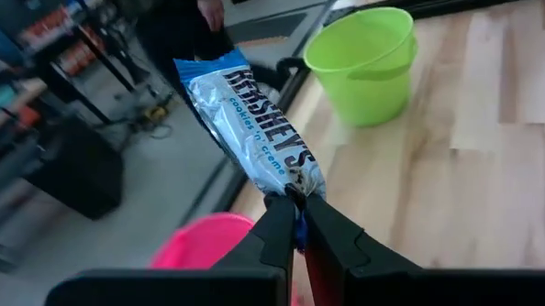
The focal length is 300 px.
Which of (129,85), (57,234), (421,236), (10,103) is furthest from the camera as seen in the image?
(129,85)

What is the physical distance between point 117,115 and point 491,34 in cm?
324.8

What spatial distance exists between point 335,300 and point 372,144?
1.234ft

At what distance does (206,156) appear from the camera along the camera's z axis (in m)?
2.11

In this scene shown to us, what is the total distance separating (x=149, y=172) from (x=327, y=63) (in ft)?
6.97

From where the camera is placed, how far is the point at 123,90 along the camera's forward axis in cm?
353.1

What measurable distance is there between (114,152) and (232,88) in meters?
2.75

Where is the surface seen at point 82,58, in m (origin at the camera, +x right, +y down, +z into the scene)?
(-2.311, -1.153, 3.562)

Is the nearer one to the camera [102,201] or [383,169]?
[383,169]

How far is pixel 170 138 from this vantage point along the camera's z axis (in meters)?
2.50

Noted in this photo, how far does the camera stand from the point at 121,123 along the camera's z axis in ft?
9.91

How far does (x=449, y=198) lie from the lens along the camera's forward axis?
32.1 centimetres

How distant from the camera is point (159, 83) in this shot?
11.070 feet

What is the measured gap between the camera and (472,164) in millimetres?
335

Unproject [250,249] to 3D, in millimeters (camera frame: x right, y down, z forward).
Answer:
(-5, 21, 65)

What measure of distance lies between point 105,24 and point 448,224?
134.36 inches

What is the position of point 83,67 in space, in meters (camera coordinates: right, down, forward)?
(-2.411, -1.092, 3.735)

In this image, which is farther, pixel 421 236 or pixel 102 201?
pixel 102 201

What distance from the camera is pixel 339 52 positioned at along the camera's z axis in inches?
18.70

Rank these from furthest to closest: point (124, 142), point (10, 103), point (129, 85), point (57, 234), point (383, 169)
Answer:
point (129, 85) → point (124, 142) → point (57, 234) → point (10, 103) → point (383, 169)

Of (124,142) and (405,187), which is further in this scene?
(124,142)

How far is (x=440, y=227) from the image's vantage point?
0.999ft

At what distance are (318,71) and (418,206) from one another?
0.20 metres
